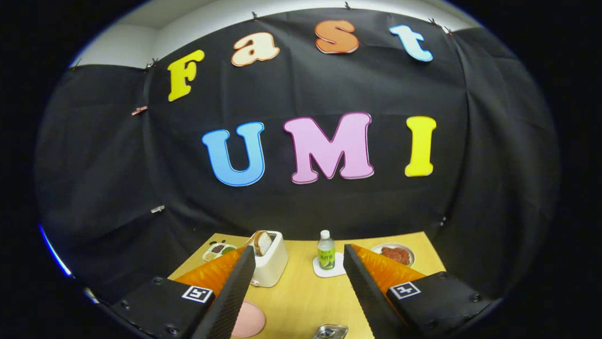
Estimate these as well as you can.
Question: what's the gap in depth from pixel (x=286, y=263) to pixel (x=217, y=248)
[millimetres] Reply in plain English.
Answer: Estimated 151 mm.

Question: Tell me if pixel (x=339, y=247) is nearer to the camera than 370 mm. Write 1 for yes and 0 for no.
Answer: 0

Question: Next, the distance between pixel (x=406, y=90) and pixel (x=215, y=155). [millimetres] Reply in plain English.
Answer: Roughly 944 mm in a straight line.

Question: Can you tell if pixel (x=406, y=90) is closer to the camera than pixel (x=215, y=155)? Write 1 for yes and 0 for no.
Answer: 1

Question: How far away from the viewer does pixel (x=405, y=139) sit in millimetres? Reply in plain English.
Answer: I'd estimate 661 mm.

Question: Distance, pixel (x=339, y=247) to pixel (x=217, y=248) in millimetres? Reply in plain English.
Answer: About 631 mm, straight-line.

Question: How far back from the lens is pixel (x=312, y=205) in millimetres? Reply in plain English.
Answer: Its depth is about 818 mm.

